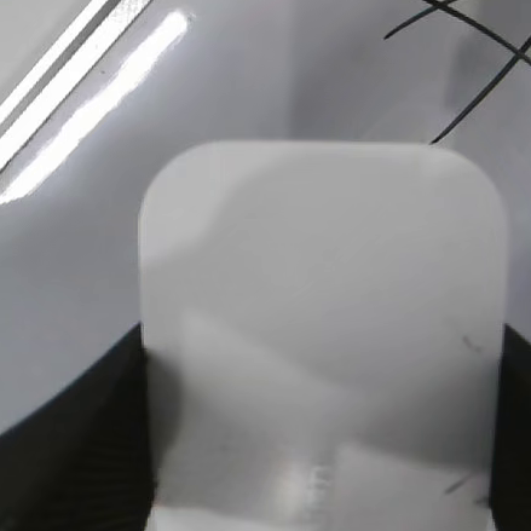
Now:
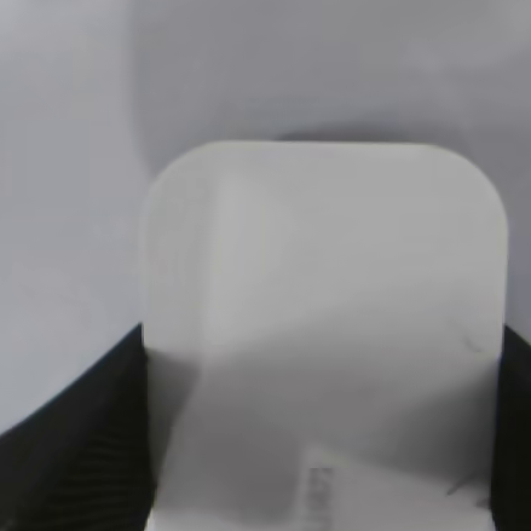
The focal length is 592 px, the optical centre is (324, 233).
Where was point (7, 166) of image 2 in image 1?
[101, 236]
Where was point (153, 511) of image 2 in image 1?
moved
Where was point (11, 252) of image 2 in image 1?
[108, 279]
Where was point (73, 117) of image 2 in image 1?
[126, 207]
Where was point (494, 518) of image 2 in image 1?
on the gripper
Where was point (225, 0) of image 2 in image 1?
[182, 137]
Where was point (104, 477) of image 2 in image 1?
on the gripper
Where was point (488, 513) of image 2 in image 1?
moved
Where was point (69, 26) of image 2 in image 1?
[119, 166]
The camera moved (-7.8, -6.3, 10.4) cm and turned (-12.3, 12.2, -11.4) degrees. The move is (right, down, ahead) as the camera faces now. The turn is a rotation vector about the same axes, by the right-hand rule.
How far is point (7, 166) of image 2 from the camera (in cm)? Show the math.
Match in image 1: (101, 236)
Lens distortion: small
Without the rotation = (101, 236) rotated by (12.3, -12.2, 11.4) degrees = (-50, 35)
Shift in y = 35 - 166 = -131 px
Pixels from centre = 35 - 233 = -198 px
Depth = (focal length * move down - pixels from centre * move ahead) / shift = (592 * (-6.3) - (-198) * 10.4) / (-131) = (-3729.6 - (-2059.2)) / (-131) = -1670.4 / (-131) = 12.8 cm
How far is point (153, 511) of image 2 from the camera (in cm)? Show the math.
Match in image 1: it moved, so can't triangulate
Depth by eye: about 10.2 cm
